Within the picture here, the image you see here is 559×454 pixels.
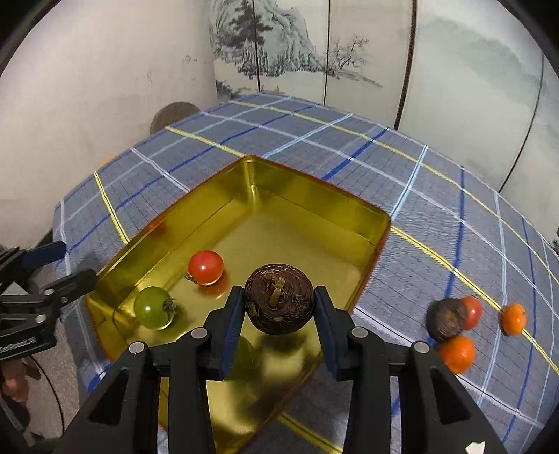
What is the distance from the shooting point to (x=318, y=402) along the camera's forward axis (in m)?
0.123

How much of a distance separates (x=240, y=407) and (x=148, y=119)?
5.748ft

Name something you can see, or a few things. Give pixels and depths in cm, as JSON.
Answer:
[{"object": "red tomato", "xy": [206, 267], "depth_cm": 17.1}, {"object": "gold tray", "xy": [314, 206], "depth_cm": 22.9}, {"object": "green tomato", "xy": [154, 307], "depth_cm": 14.2}, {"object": "brown fruit", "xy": [279, 300], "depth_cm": 10.3}]

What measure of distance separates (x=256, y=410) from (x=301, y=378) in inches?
1.69

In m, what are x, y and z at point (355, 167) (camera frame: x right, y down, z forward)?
(0.120, -0.108, 0.306)

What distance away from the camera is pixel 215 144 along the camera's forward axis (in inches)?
14.23

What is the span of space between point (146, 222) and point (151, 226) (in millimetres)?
89

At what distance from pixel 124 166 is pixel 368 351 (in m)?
0.491

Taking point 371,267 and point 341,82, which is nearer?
point 371,267

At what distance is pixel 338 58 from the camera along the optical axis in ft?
2.376

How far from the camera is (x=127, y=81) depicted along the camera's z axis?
90.8cm

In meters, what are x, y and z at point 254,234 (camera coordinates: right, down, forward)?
(-0.025, -0.002, 0.223)

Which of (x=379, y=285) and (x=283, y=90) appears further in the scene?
(x=283, y=90)

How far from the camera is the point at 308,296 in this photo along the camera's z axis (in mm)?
107

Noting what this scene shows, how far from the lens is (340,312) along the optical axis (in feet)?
0.303

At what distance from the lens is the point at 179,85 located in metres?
1.223

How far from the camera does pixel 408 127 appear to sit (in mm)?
627

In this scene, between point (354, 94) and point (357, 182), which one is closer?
point (357, 182)
